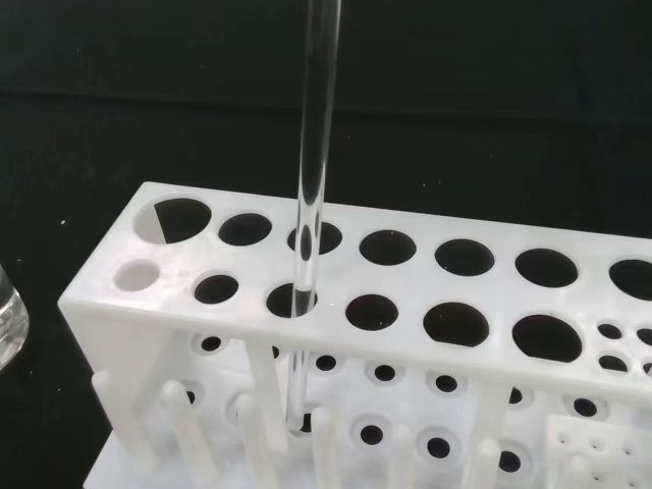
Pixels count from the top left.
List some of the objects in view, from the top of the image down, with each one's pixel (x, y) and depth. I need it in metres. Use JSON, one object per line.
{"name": "glass stirring rod", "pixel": [323, 15], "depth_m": 0.153}
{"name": "clear glass beaker", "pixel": [13, 315], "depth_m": 0.312}
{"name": "white test tube rack", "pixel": [447, 352], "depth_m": 0.196}

